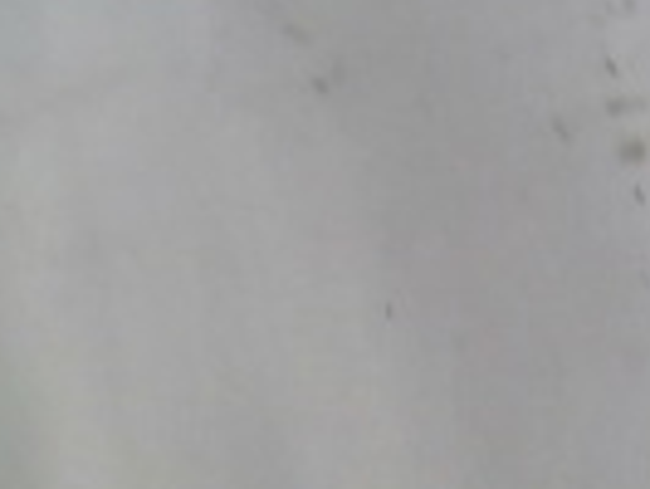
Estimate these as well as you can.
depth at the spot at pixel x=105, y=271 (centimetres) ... 22.9
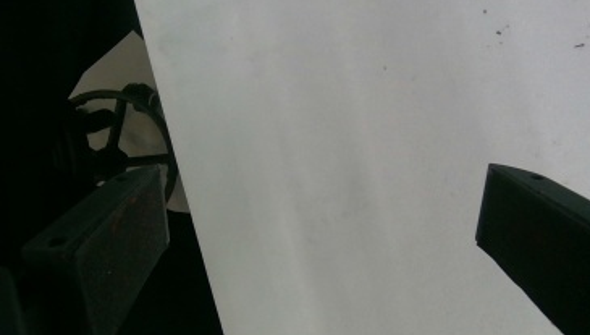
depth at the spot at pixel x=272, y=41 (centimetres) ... 19.2
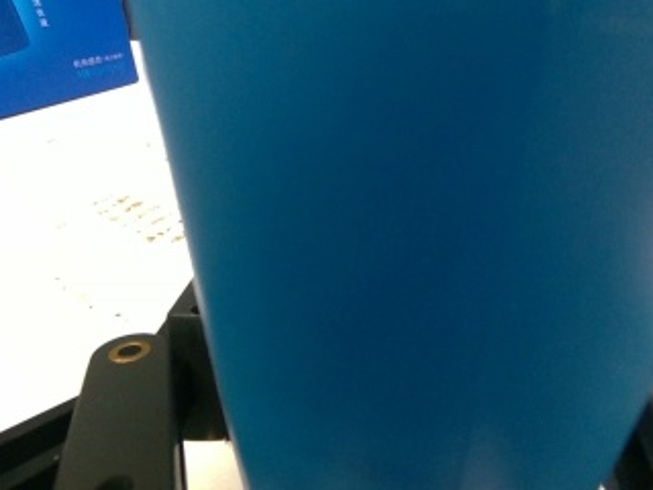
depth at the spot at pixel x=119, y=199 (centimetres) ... 24.6
